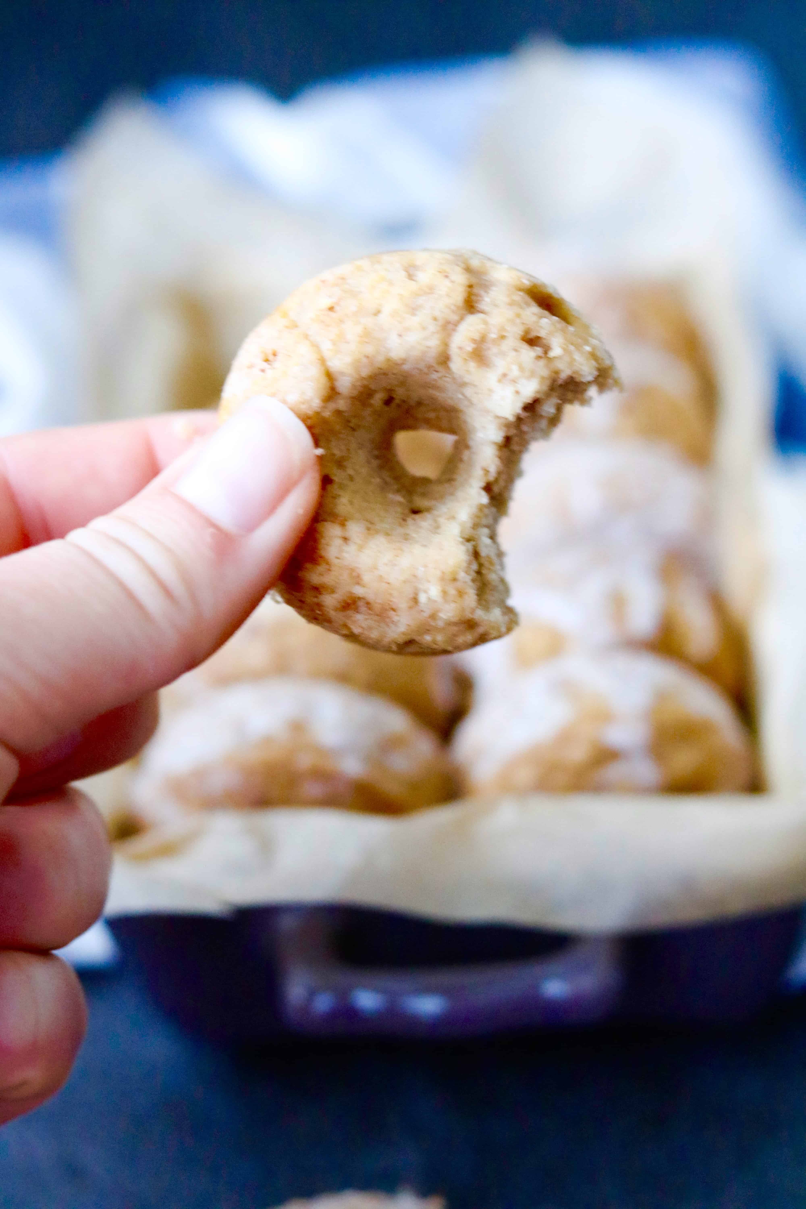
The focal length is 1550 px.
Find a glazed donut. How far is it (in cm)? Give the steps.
Location: (417, 382)
Endpoints: (381, 647), (446, 251)
Size in the image = √((446 − 381)² + (647 − 251)²) = 401 px
Actual size ≈ 4.7 cm
Depth = focal length × actual size ÷ size in the image = 1550 × 4.7 ÷ 401 = 18.2 cm
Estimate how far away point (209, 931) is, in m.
0.262
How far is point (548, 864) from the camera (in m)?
0.259
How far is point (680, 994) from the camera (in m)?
0.276
